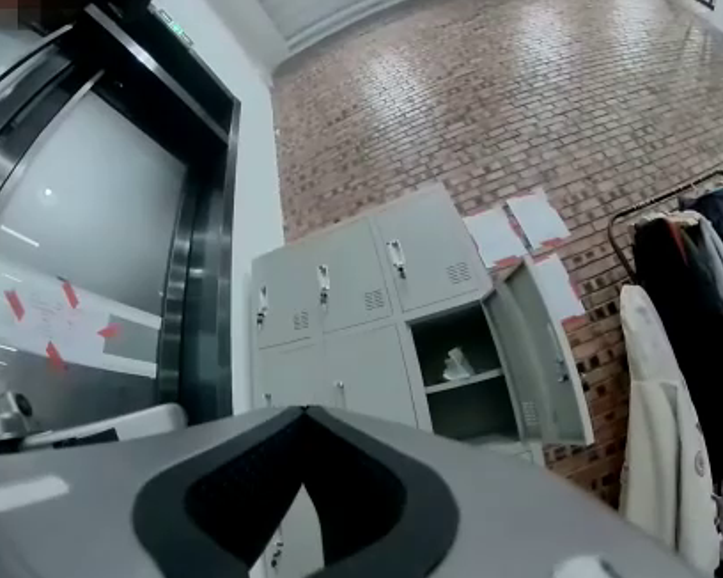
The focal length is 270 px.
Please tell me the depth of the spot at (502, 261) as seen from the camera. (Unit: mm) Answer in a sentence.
The z-distance from the camera to the spot at (502, 261) is 1196 mm.
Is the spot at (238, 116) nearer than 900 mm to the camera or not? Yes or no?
no
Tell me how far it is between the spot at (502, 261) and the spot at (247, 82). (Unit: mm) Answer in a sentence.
The spot at (502, 261) and the spot at (247, 82) are 2790 mm apart.
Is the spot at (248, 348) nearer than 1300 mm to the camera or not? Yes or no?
yes
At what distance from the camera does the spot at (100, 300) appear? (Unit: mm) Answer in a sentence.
The camera sees the spot at (100, 300) at a depth of 640 mm.
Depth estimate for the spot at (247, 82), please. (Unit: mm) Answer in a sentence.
From the lens, the spot at (247, 82) is about 2114 mm away.
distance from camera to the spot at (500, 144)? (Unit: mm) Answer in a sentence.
The distance between the lens and the spot at (500, 144) is 1373 mm.
